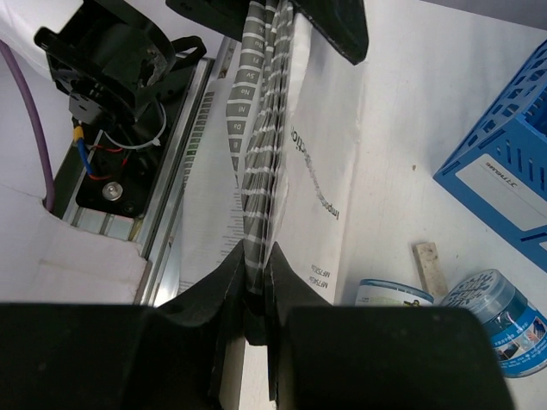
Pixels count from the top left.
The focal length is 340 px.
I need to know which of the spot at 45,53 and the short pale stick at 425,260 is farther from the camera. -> The short pale stick at 425,260.
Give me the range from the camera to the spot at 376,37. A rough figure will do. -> 43 cm.
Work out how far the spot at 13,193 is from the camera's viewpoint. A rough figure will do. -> 34 cm.
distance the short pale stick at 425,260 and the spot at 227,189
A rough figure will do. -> 21 cm.
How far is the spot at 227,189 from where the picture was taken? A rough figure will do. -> 35 cm.
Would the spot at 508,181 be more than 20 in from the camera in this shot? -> No.
